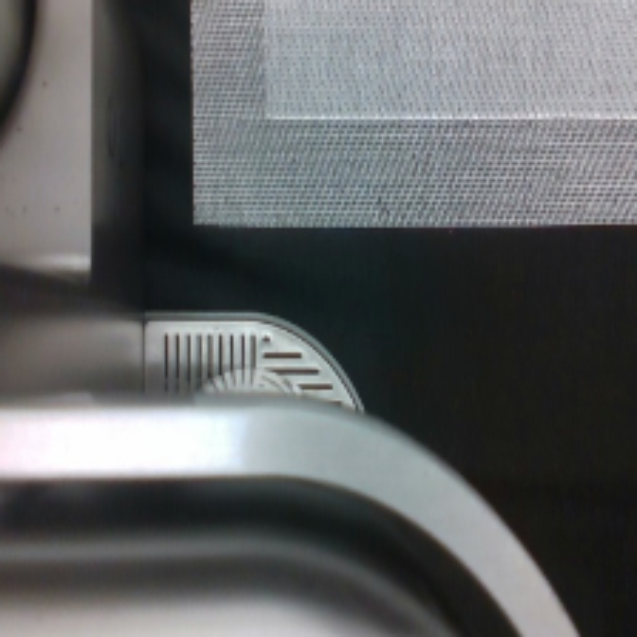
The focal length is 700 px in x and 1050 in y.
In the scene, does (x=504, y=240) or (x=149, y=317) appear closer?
(x=149, y=317)

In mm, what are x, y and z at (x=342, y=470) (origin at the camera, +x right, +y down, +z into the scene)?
(2, 15, 104)

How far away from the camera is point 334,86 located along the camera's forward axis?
1.314 feet

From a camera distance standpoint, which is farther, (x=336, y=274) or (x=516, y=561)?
(x=336, y=274)

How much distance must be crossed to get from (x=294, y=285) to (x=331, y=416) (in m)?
0.291

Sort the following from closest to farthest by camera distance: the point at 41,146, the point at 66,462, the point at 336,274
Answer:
the point at 66,462
the point at 41,146
the point at 336,274

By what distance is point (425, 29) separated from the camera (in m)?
0.406

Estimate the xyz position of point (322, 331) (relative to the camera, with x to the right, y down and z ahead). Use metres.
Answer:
(-0.003, 0.005, 0.396)

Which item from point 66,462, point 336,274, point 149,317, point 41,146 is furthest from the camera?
point 336,274

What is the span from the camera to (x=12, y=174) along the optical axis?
0.251 metres

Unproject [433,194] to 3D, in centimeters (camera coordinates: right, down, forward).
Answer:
(6.1, -4.8, 40.5)

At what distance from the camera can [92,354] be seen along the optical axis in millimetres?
261

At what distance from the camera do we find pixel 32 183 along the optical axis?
0.252 metres

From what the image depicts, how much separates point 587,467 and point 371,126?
18.2 centimetres

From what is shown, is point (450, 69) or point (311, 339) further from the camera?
point (450, 69)

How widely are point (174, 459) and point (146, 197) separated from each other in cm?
29.7

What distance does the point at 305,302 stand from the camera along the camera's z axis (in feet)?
1.295

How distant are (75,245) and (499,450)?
0.252 meters

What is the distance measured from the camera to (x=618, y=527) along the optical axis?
410 mm

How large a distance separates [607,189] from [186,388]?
25.4 cm

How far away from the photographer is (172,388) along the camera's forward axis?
36.8 centimetres

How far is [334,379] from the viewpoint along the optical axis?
373mm

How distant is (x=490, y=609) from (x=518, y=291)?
31.5 cm
